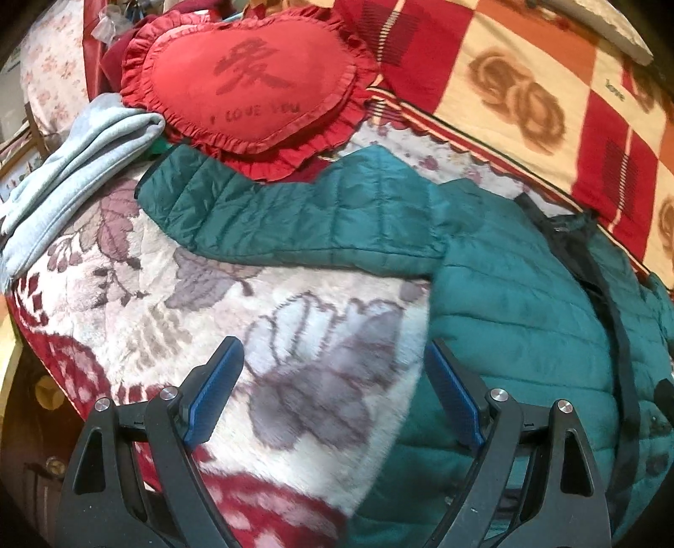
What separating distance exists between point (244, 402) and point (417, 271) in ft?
0.57

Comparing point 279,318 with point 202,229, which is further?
point 202,229

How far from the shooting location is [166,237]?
0.28 meters

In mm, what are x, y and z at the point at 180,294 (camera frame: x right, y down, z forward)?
(-163, 19, 243)

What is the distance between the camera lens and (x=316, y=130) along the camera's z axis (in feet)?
1.24

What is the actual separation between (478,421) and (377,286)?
0.17 metres

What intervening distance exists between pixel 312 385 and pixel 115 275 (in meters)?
0.26

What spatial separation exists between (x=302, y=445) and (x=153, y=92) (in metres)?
0.48

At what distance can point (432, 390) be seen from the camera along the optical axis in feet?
0.47

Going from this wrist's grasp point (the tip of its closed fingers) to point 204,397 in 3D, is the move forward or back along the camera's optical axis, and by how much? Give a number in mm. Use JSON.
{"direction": "back", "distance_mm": 59}

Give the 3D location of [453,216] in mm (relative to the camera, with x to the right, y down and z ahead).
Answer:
(119, -60, 236)

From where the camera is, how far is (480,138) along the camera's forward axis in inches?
12.66

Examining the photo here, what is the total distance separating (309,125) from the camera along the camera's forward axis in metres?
0.36

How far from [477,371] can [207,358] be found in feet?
0.68

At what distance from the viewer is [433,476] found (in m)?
0.11

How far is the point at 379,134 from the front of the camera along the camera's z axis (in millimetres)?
381

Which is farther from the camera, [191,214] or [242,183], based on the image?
[242,183]

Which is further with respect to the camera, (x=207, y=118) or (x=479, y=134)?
(x=479, y=134)

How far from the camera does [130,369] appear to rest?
18.3cm

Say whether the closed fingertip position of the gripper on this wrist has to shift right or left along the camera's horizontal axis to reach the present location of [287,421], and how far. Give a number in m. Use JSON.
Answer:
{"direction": "left", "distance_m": 0.031}

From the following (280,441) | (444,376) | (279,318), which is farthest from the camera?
(279,318)

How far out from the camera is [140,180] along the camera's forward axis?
244 millimetres

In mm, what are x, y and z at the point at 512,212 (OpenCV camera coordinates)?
(256, -91, 300)

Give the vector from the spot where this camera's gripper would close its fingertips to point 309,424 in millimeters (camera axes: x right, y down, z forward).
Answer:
(-16, 63, 21)

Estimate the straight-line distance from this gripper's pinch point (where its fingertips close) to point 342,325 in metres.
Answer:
0.07

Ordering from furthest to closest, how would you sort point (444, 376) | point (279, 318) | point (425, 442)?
point (279, 318), point (425, 442), point (444, 376)

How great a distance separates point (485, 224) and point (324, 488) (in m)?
0.30
